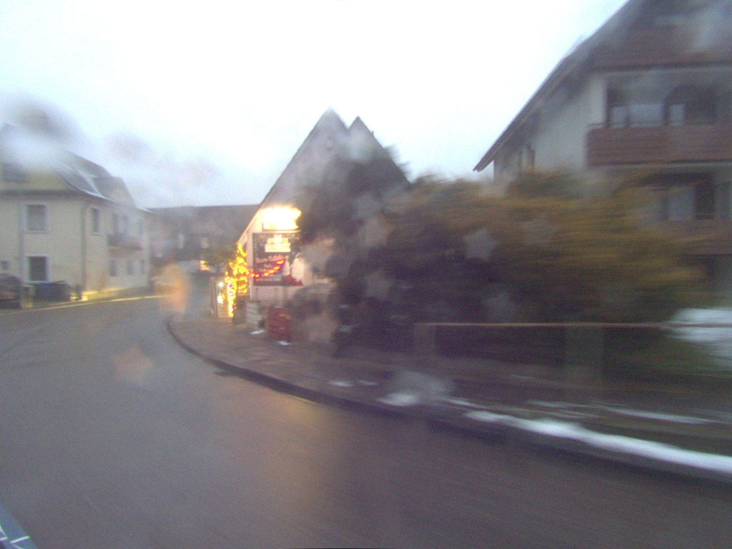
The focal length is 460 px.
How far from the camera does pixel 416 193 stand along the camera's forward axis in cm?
729

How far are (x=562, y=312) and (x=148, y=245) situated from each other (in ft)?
132

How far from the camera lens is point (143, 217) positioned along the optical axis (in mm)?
38992

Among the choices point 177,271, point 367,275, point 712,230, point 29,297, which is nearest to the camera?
point 712,230

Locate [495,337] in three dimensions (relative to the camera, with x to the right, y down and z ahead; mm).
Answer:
(1891, 897, 6804)

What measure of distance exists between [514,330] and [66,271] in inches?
1206

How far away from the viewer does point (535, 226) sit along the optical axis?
5.84 m

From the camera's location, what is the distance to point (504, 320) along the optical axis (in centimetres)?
658

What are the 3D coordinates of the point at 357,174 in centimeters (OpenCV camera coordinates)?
(-15, -161, 760)

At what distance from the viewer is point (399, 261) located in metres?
8.22

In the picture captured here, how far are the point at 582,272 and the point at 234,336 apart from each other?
878 cm

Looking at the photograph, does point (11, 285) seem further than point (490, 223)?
Yes

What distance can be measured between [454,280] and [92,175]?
35.7 m

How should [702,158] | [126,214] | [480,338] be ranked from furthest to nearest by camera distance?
[126,214] > [702,158] > [480,338]

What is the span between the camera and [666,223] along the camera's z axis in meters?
5.73

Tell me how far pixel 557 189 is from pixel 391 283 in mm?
2962

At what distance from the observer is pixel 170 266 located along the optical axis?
1804 inches

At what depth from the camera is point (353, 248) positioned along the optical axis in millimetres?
7703

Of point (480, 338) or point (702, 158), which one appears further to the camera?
point (702, 158)

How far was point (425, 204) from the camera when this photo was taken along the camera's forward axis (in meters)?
6.91

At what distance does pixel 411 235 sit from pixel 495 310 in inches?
65.1

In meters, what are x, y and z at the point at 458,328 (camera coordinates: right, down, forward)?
(1.42, 0.81, 7.11)

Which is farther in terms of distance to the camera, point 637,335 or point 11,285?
point 11,285
